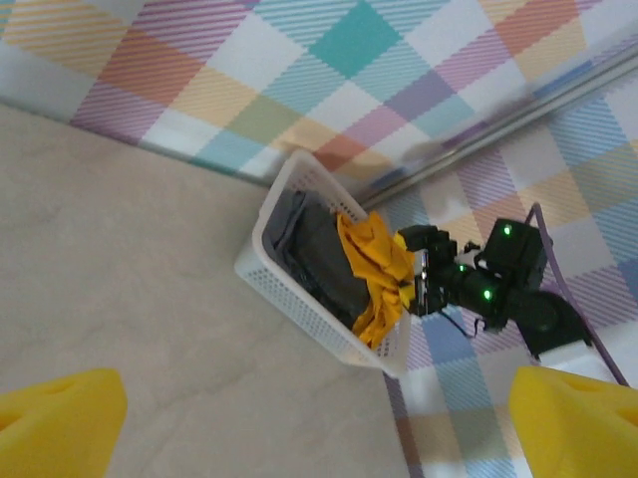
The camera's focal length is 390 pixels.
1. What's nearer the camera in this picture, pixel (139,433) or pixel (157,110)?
Going with pixel (139,433).
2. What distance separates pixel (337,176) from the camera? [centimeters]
It's about 80.2 cm away.
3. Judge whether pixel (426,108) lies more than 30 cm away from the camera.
Yes
